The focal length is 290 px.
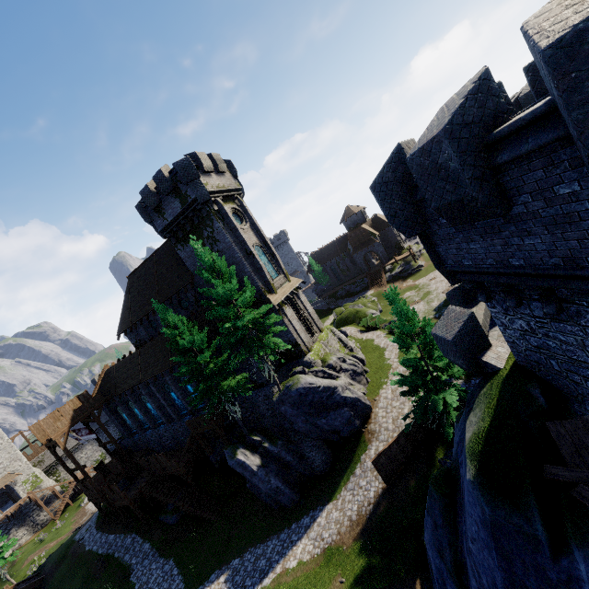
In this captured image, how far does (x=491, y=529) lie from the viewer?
700 cm

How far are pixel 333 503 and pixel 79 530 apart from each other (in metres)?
35.0

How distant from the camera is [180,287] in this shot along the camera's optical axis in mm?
29328

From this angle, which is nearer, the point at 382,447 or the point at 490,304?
the point at 490,304

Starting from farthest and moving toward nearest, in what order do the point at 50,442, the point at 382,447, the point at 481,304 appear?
the point at 50,442 > the point at 382,447 > the point at 481,304

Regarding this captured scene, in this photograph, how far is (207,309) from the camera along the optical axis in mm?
27469

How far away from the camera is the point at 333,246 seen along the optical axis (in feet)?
220

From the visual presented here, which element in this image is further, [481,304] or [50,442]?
[50,442]

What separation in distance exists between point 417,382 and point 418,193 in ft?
44.8

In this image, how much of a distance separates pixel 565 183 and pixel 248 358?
79.8 ft

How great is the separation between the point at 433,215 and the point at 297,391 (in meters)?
17.5

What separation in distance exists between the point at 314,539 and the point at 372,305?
34.7m

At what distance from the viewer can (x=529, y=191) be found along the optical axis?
4.66 meters

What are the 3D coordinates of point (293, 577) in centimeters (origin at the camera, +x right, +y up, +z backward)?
(-9, -1770, -1842)

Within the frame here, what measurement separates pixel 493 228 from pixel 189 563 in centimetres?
3203

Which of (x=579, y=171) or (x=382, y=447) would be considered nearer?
(x=579, y=171)

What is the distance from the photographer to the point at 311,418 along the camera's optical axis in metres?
22.8

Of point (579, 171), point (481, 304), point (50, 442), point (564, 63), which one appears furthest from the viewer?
point (50, 442)

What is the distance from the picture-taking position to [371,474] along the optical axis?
20.4 m

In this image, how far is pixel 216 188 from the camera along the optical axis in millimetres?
26375

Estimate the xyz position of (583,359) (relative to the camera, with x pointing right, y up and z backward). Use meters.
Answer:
(6.21, -1.39, -6.32)

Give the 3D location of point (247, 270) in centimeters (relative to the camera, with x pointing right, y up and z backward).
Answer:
(-423, 218, -2630)

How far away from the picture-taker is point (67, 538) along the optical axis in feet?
130
